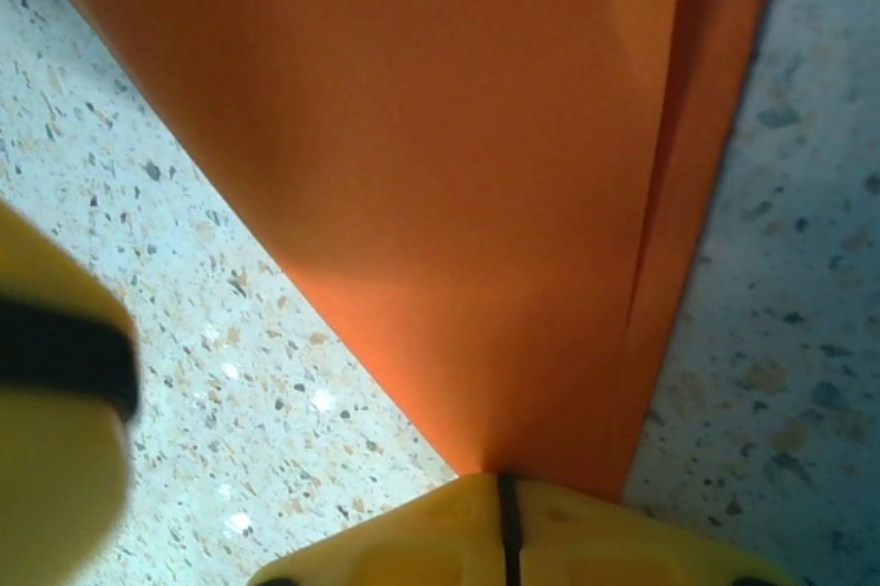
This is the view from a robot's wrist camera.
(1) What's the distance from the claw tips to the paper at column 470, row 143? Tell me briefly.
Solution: The paper at column 470, row 143 sits 5.3cm from the gripper's fingertips.
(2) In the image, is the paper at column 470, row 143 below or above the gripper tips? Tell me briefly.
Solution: The paper at column 470, row 143 appears above the gripper tips in the image.
